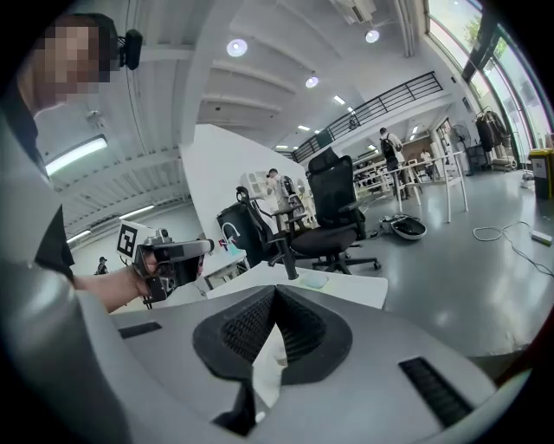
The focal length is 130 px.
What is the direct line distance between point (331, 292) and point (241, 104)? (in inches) 282.7 in.
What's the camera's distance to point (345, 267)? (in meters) 0.958 m.
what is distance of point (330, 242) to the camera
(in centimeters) 78.7 cm.
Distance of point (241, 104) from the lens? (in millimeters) 4670 mm.
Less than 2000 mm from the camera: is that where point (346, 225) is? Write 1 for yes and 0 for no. 1
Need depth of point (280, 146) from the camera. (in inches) 296.3 in.
